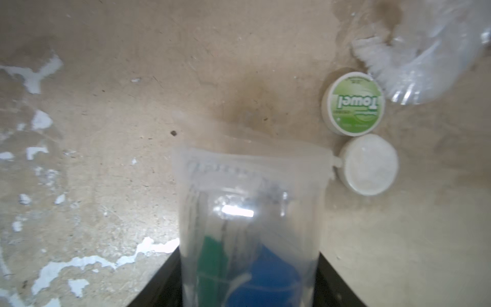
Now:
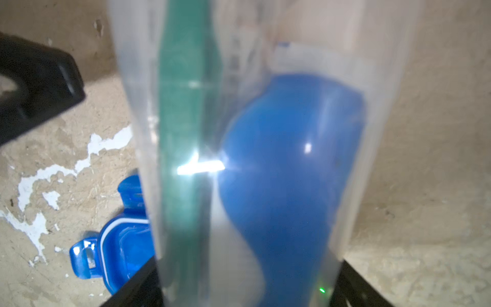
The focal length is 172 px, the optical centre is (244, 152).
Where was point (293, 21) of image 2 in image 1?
[318, 200]
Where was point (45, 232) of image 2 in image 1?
out of view
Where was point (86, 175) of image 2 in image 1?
[126, 269]
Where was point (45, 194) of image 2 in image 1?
[71, 281]
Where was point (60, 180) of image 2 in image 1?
[95, 270]
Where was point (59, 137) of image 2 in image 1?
[111, 233]
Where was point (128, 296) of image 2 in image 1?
on the gripper
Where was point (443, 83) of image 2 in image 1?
[390, 251]
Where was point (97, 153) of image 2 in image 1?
[144, 252]
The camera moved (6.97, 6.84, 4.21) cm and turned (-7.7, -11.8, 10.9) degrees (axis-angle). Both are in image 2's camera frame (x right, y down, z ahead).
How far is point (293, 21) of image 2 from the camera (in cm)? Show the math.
Match in image 1: (318, 200)
Lens distortion: small, but non-square pixels can throw off triangulation
Estimated depth ≈ 9.1 cm
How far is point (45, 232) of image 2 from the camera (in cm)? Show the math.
Match in image 1: out of view, so can't triangulate
Estimated depth ≈ 14.7 cm
